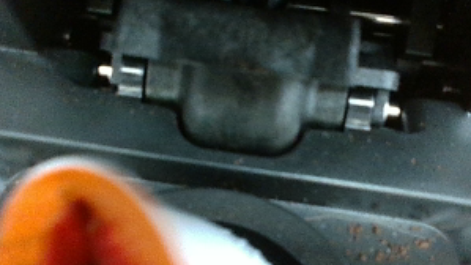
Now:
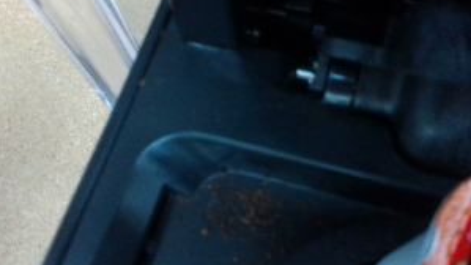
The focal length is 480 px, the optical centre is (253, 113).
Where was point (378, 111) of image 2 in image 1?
[166, 98]
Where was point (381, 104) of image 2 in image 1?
[168, 92]
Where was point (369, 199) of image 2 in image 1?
[164, 178]
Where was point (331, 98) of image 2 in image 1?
[124, 90]
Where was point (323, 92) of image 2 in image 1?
[117, 85]
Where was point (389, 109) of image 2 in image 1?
[174, 96]
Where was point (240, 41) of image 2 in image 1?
[40, 43]
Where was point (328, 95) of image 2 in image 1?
[121, 87]
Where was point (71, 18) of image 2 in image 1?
out of view
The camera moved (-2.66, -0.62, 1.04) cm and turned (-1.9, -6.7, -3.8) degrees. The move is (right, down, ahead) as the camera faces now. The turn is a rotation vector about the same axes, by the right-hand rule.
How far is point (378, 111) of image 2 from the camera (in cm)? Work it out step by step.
In image 1: (166, 98)
Lens distortion: small
Corrected for the turn = (166, 98) rotated by (1.9, 6.7, 3.8) degrees = (225, 79)
Disparity in x = 225 - 378 = -153 px
Pixels from centre = 225 - 253 = -28 px
Depth = (focal length * move right - pixels from centre * move ahead) / disparity = (480 * (-2.66) - (-28) * 1.04) / (-153) = (-1276.8 - (-29.12)) / (-153) = -1247.68 / (-153) = 8.2 cm
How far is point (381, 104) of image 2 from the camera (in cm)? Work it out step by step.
In image 1: (168, 92)
Lens distortion: small
Corrected for the turn = (168, 92) rotated by (1.9, 6.7, 3.8) degrees = (227, 73)
Disparity in x = 227 - 381 = -154 px
Pixels from centre = 227 - 253 = -26 px
Depth = (focal length * move right - pixels from centre * move ahead) / disparity = (480 * (-2.66) - (-26) * 1.04) / (-154) = (-1276.8 - (-27.04)) / (-154) = -1249.76 / (-154) = 8.1 cm
